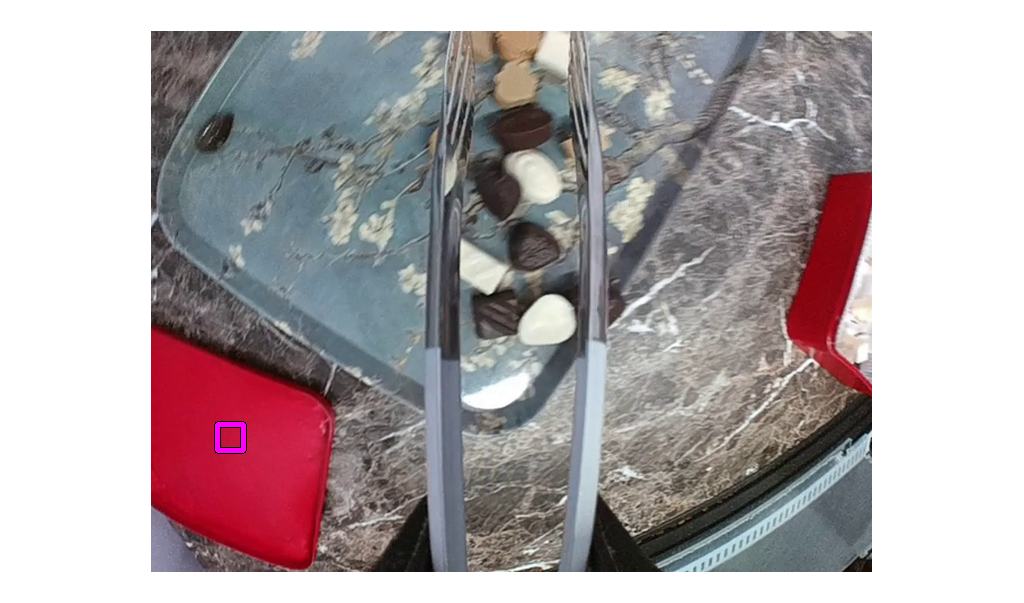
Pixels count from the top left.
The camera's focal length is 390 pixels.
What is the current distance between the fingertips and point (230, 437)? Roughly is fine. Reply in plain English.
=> The gap between the jaw tips and point (230, 437) is about 25 cm.
